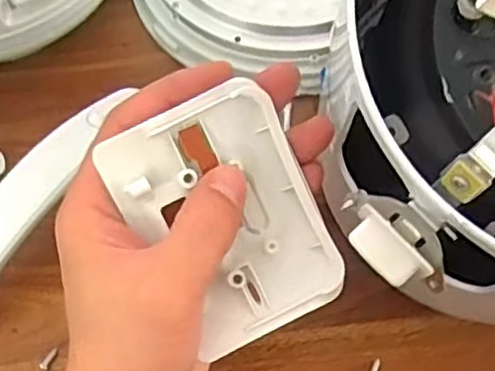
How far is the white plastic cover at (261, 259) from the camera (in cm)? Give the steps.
Opposite edges: (171, 108), (283, 326)
True size ≈ 10.0 cm
Size in the image = √((283 - 171)² + (326 - 108)²) = 245 px
Focal length ≈ 650 px
Depth = focal length · true size / size in the image = 650 · 10.0 / 245 = 26.5 cm
